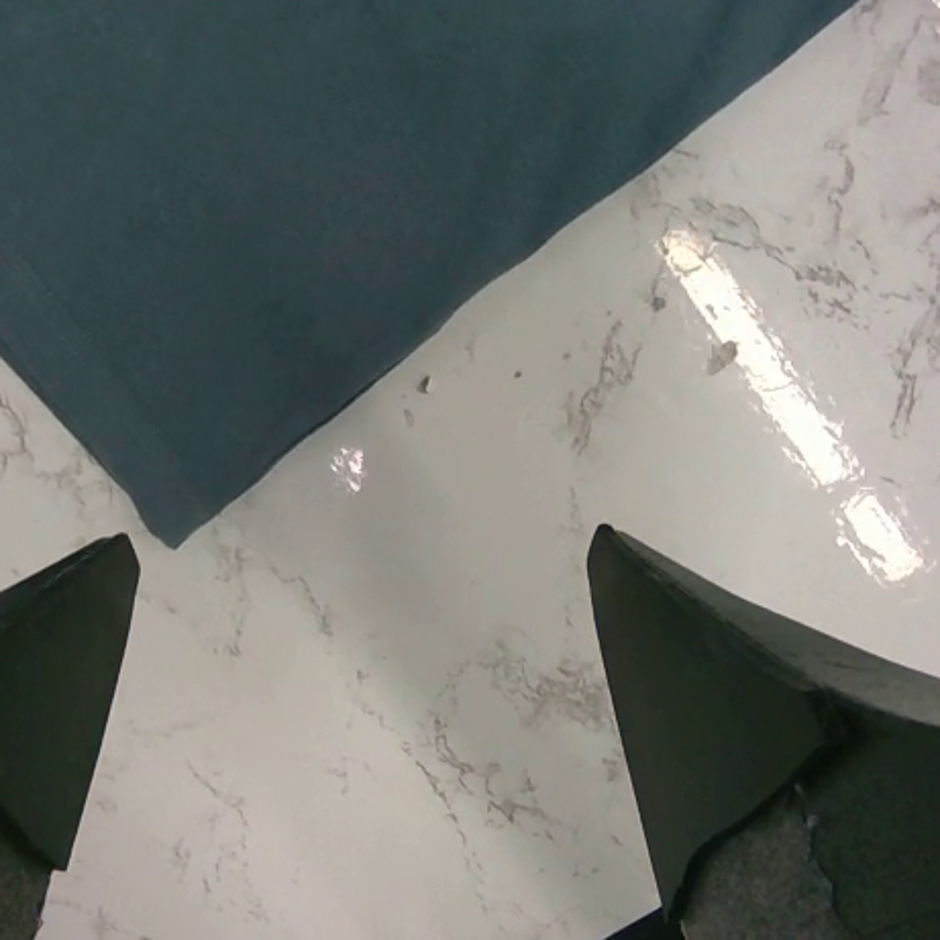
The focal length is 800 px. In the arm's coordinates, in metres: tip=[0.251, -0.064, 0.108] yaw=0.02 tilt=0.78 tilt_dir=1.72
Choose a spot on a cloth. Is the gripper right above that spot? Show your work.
Cloth: pixel (202, 186)
Spot straight below the gripper: (402, 481)
Error right in the picture: about -0.058 m
Error up in the picture: about 0.089 m
Picture right, in the arm's axes = (cos(yaw), sin(yaw)) = (cos(0.02), sin(0.02)) = (1.000, 0.020)
Picture up, in the arm's axes = (-sin(yaw), cos(yaw)) = (-0.020, 1.000)
Move = error right * picture right + error up * picture up = -0.058 * (1.000, 0.020) + 0.089 * (-0.020, 1.000) = (-0.060, 0.088) m
Target = tip + move = (0.251, -0.064) + (-0.060, 0.088) = (0.191, 0.024) m
Distance to move = sqrt((-0.060)^2 + 0.088^2) = 0.107 m
Lined up (within 0.02 m)? 0.107 >= 0.02, so no
